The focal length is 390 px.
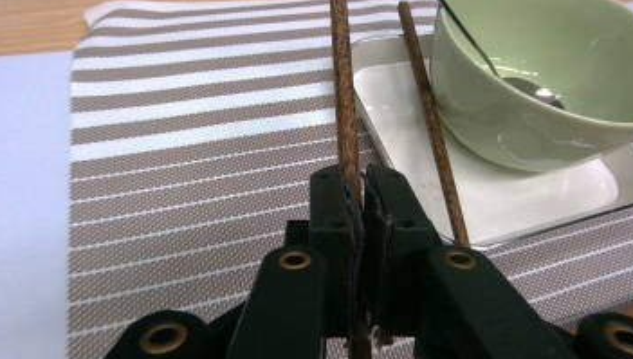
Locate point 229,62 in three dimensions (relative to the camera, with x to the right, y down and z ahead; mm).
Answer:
(-56, -75, 253)

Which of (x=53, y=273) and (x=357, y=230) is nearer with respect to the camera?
(x=357, y=230)

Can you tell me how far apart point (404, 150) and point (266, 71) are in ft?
0.334

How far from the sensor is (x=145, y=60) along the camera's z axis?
24.6 cm

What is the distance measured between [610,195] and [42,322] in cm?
29.2

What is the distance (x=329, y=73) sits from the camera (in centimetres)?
25.8

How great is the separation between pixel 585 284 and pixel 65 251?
0.246 metres

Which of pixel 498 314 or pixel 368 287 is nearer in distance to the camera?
pixel 498 314

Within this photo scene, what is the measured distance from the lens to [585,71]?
0.757ft

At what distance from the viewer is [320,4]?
307 mm

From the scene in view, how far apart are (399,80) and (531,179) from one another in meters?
0.101

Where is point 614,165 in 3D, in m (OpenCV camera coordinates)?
(0.177, -0.009, 0.231)

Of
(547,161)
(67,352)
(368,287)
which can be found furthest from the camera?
(547,161)

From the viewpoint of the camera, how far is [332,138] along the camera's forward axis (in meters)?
0.227

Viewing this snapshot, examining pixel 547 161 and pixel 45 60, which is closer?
pixel 547 161

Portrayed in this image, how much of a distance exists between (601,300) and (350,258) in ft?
0.575

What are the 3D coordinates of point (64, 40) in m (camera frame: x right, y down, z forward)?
(-0.162, -0.089, 0.252)

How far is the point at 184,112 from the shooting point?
225 millimetres

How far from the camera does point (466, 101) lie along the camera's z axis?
0.187 meters

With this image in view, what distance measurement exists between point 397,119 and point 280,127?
0.234ft

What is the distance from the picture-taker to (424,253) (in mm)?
77

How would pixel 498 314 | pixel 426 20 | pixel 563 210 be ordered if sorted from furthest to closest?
pixel 426 20 > pixel 563 210 > pixel 498 314

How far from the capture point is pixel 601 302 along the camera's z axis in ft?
0.611
